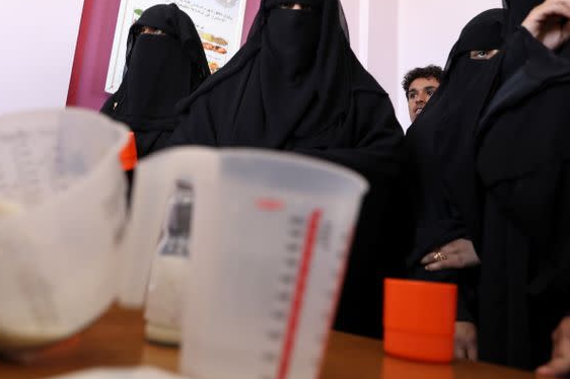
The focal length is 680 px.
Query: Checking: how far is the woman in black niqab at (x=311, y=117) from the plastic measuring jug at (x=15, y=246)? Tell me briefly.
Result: Just about 79.9 centimeters.
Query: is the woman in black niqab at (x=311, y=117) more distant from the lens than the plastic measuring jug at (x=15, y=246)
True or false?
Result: True
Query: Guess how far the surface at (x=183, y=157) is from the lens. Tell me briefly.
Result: About 47.6 centimeters from the camera.
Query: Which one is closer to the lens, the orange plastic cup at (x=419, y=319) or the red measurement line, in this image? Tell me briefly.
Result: The red measurement line is nearer the lens.
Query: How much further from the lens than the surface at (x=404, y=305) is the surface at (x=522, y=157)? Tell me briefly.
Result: The surface at (x=522, y=157) is 19.8 centimeters farther back.
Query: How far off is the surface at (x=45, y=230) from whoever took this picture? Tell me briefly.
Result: Around 45.4 centimeters.
